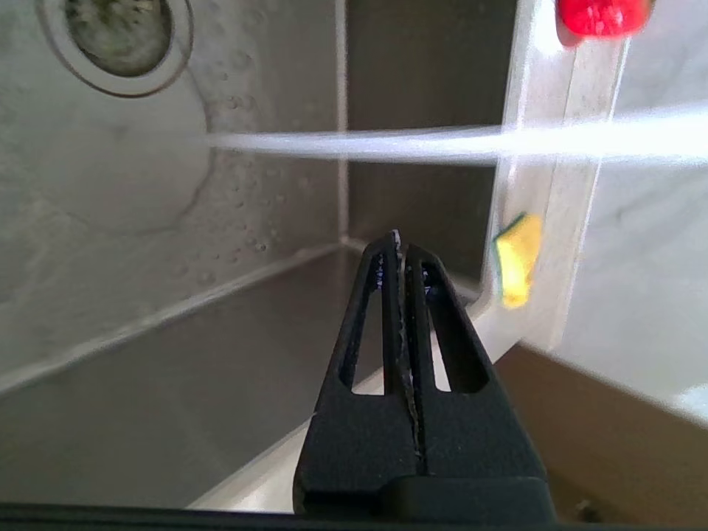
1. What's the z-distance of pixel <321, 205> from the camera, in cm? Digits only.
58.5
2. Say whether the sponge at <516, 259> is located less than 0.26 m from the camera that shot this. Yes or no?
No.
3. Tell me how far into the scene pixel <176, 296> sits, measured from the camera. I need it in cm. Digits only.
46.8
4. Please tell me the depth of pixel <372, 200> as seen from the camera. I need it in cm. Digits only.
58.3
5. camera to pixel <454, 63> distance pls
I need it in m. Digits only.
0.469
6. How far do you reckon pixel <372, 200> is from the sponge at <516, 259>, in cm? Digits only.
18.2
